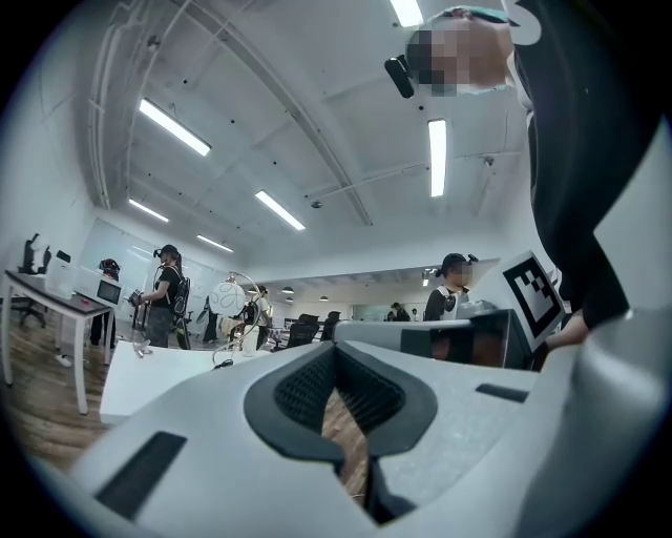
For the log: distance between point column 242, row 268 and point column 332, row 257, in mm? roughly 3976 mm
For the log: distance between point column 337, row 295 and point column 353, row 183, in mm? roughly 4086 mm
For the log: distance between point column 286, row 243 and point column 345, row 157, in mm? roughly 3391 mm
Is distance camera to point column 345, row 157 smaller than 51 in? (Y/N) N
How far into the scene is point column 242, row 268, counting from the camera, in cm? The camera is 569.8 cm from point column 242, row 268.
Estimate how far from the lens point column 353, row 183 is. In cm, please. It's about 272.4 cm away.
